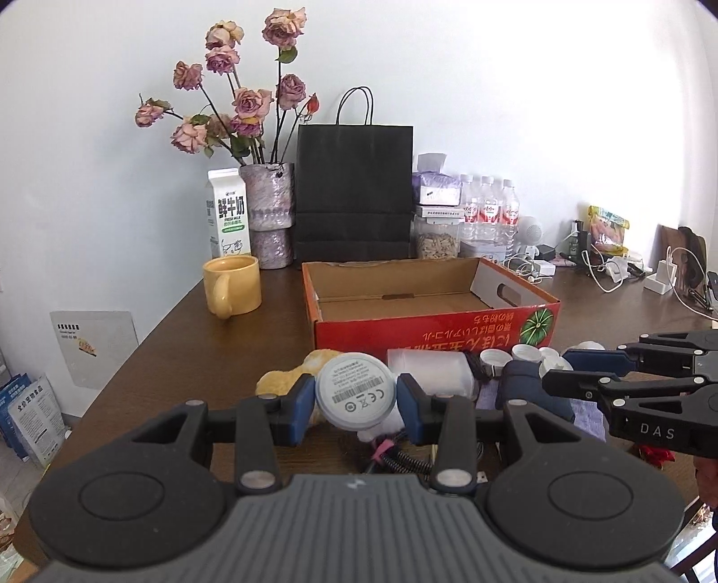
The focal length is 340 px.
What's the distance to point (530, 364) from the camera position? No need to be exact. Spell it out.
=> Thirty-two centimetres
Distance of the worktop @ (180, 350) from camera < 60 centimetres? (yes/no)
=> Yes
Depth check: which is nearer the camera, point (103, 397) or point (151, 336)?
=> Point (103, 397)
Which of point (531, 428) or point (610, 230) is the shorter distance from the camera?
=> Point (531, 428)
Looking at this photo, would you say point (418, 200) is nearer to the camera than point (186, 358)? (yes/no)
=> No
Find the real distance, not the image one, between point (151, 336) and the worktop @ (180, 350). No need to be exact. Spell it out.
=> Eight centimetres
